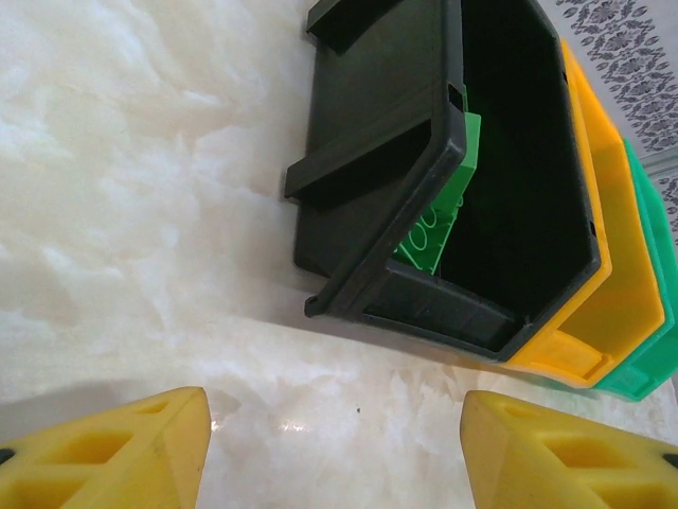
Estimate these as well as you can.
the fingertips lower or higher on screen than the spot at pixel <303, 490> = higher
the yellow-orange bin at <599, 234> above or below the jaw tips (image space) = above
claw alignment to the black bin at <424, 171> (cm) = right 2.4, up 4.3
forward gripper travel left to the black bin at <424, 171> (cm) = 4.3
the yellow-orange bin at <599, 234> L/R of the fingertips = right
